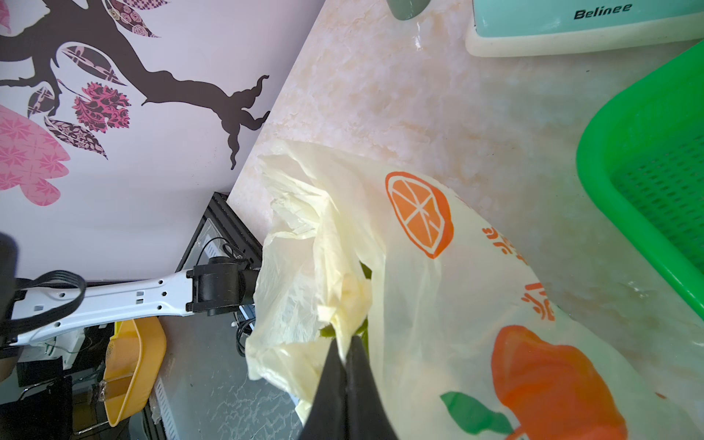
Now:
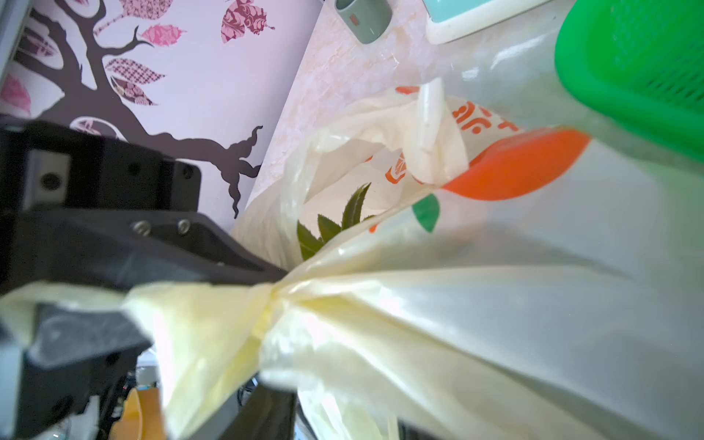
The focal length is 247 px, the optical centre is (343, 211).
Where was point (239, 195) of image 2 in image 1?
[238, 147]
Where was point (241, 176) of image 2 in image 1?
[241, 127]
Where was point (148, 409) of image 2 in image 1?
[146, 332]
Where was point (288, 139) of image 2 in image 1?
[298, 101]
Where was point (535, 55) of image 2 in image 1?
[559, 104]
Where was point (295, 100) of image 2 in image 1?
[309, 57]
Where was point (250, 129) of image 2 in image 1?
[256, 78]
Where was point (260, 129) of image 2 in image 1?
[266, 78]
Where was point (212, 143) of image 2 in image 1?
[215, 88]
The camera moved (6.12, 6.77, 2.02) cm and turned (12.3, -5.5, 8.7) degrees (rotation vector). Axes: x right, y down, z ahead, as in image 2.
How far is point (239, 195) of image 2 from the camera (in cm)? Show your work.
Match in image 1: (238, 147)
Lens distortion: small
Corrected for the turn = (238, 147) rotated by (-12.3, 5.5, -8.7) degrees = (263, 216)
Parallax in x = 263 - 239 = 24 px
Pixels from centre = 263 - 343 = -80 px
Depth = (focal length * move right - pixels from centre * move ahead) / parallax = (247 * 6.12 - (-80) * 2.02) / 24 = (1511.64 - (-161.6)) / 24 = 1673.24 / 24 = 69.7 cm
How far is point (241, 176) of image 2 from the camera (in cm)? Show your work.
Match in image 1: (241, 127)
Lens distortion: small
Corrected for the turn = (241, 127) rotated by (-12.3, 5.5, -8.7) degrees = (265, 198)
Parallax in x = 265 - 241 = 24 px
Pixels from centre = 265 - 343 = -78 px
Depth = (focal length * move right - pixels from centre * move ahead) / parallax = (247 * 6.12 - (-78) * 2.02) / 24 = (1511.64 - (-157.56)) / 24 = 1669.2 / 24 = 69.5 cm
